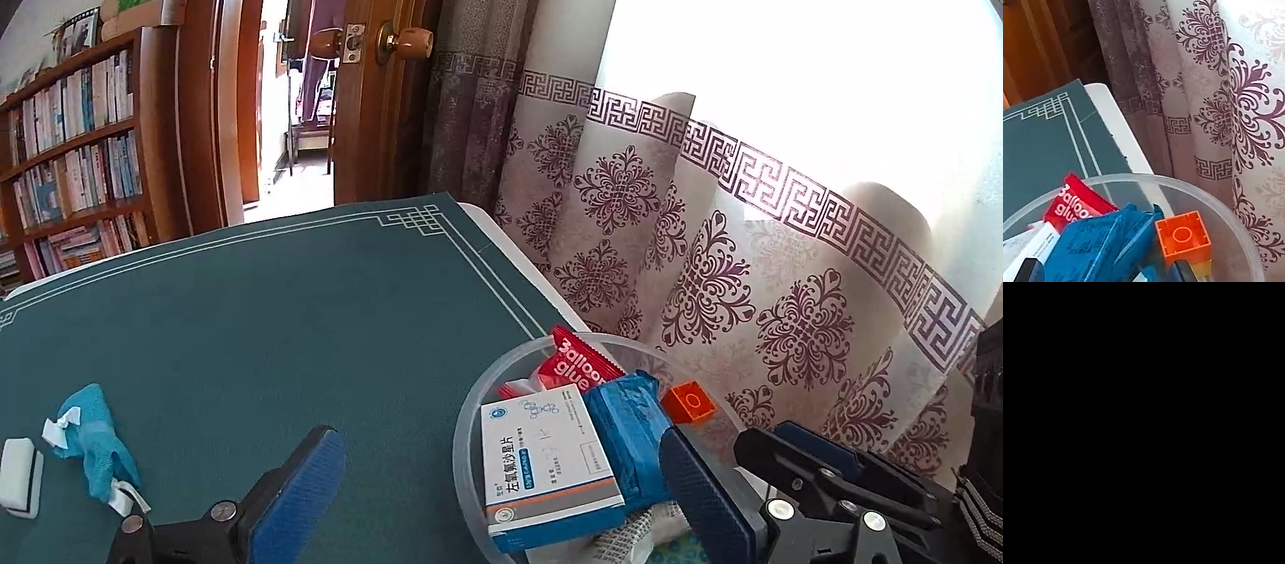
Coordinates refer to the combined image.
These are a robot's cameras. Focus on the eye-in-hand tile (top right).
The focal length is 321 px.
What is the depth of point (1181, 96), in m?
0.726
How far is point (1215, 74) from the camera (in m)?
0.485
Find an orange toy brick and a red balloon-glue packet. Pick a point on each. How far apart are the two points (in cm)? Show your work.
Orange toy brick: at (1184, 239), depth ≈ 21.1 cm
Red balloon-glue packet: at (1075, 207), depth ≈ 25.5 cm
Gap in the image plane ≈ 8.0 cm
Depth gap = 25.5 - 21.1 = 4.4 cm
Total distance = √(gap in the image plane² + depth gap²) = √(8.0² + 4.4²) = 9.1 cm
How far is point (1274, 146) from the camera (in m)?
0.239
